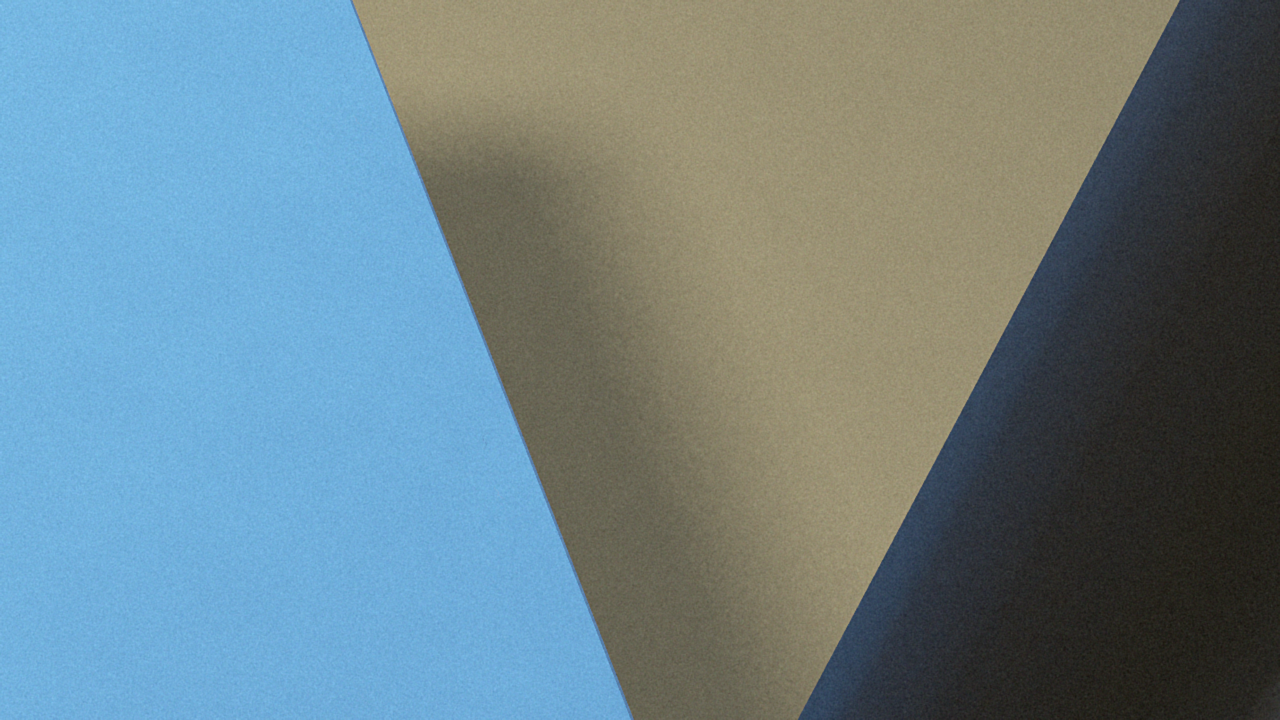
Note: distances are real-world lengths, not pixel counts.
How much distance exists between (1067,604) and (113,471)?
73.9 cm

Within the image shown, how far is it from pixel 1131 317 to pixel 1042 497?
0.118 ft

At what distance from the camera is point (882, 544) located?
2.252 metres

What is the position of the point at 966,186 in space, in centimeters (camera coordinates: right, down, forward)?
(20.8, -11.0, 251.8)

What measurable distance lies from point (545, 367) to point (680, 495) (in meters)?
0.118

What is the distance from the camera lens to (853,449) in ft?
7.567

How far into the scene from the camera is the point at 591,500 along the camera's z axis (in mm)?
2221

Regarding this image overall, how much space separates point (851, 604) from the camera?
221.0 cm

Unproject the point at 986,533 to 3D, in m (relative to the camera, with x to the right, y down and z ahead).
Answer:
(0.047, 0.023, 0.532)

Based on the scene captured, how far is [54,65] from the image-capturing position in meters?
1.368

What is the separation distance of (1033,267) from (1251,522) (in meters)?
1.981

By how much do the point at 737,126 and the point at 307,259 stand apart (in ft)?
3.938

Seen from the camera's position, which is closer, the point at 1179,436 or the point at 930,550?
the point at 1179,436

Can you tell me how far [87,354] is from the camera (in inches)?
49.82

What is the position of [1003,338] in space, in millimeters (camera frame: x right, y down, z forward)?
(48, -3, 528)

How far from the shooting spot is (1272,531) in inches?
19.76

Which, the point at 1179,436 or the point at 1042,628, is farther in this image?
the point at 1042,628

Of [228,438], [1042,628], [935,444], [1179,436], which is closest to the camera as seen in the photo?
[1179,436]

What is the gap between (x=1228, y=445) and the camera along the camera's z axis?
49.2cm

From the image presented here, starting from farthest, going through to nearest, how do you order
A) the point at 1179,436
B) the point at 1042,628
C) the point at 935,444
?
1. the point at 935,444
2. the point at 1042,628
3. the point at 1179,436

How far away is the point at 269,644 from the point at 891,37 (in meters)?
1.484

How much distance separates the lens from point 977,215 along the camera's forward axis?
249.9 cm
